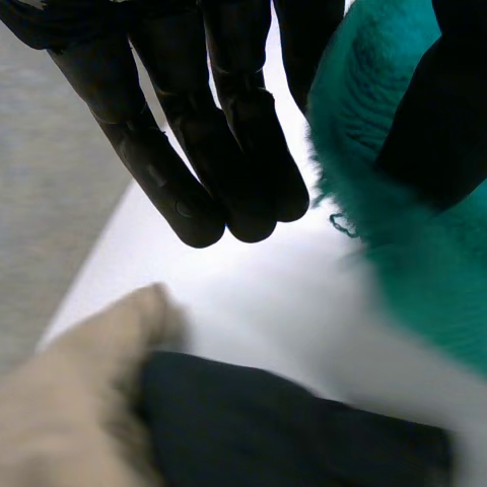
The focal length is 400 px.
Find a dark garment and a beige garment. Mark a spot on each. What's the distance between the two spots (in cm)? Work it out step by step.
Dark garment: at (229, 425), depth ≈ 21.3 cm
Beige garment: at (58, 425), depth ≈ 22.0 cm
Difference in the image plane ≈ 9.7 cm
Depth difference = 22.0 − 21.3 = 0.7 cm
Total distance = √(difference in the image plane² + depth difference²) = √(9.7² + 0.7²) = 9.7 cm
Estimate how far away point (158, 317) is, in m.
0.31
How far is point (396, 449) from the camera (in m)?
0.20
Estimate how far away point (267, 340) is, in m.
0.30
